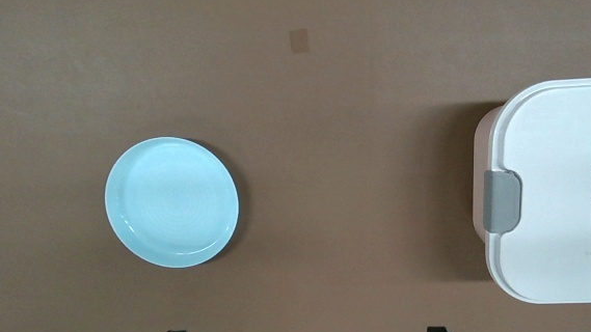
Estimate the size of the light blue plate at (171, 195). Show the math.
True size ≈ 18.5 cm
Edges: (123, 154), (219, 250)
Apparent size = √((219 - 123)² + (250 - 154)²) = 136 px
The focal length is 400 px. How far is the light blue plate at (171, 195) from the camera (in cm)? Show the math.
Depth = focal length × true size / apparent size = 400 × 18.5 / 136 = 54.4 cm
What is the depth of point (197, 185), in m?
0.56
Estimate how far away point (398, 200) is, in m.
0.57
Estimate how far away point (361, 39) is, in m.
0.53
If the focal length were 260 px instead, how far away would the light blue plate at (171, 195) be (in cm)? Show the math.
Depth = focal length × true size / apparent size = 260 × 18.5 / 136 = 35.4 cm
